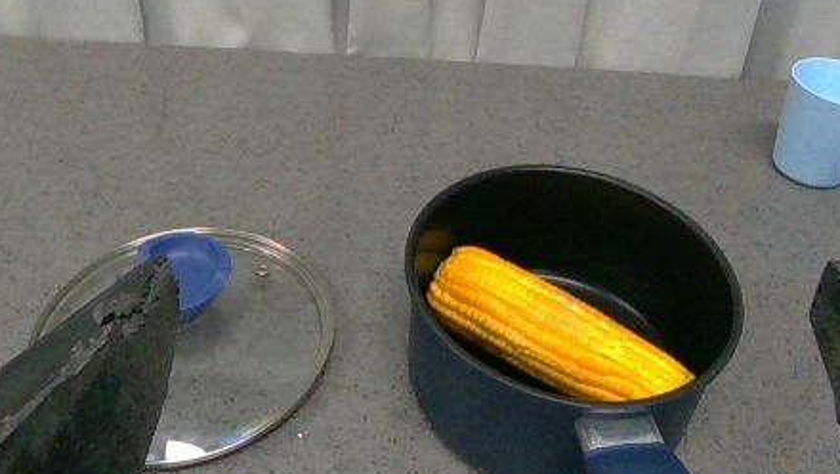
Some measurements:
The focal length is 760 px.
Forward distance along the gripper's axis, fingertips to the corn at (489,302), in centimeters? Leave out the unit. 22.0
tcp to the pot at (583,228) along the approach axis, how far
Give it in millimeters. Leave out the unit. 296
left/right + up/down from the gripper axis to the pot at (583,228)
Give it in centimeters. right: 9.0, then down: 20.8
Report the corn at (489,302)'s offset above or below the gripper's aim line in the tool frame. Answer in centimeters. down: 20.0
